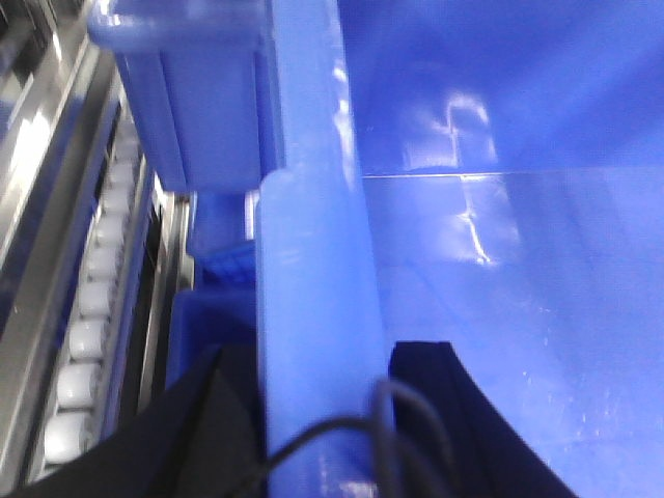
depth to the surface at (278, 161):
12 centimeters
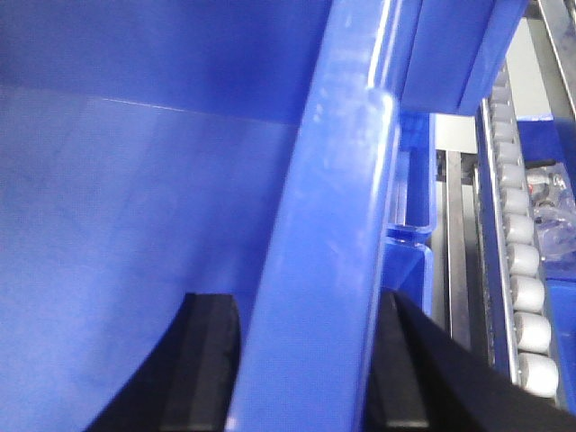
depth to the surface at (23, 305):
26 centimeters
